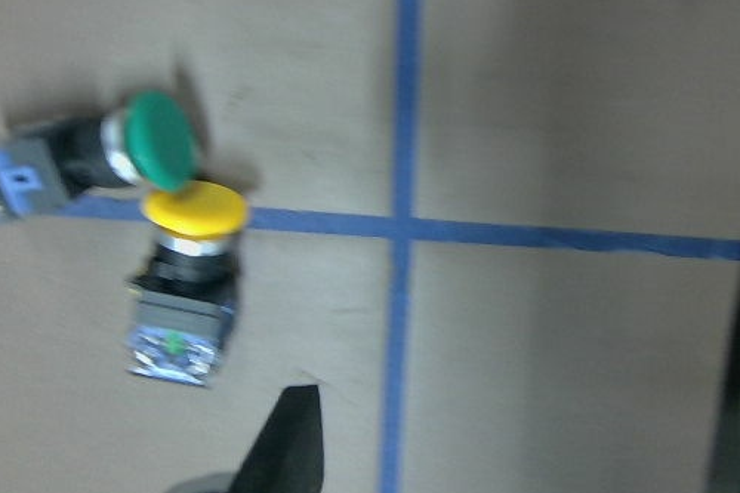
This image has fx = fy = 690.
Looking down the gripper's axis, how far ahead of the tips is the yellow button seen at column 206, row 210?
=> Looks like 117 mm.
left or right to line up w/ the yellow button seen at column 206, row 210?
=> Pretty sure it's left.
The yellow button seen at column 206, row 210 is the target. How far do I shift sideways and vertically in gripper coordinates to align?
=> It's 120 mm left and 20 mm up in the gripper's frame.
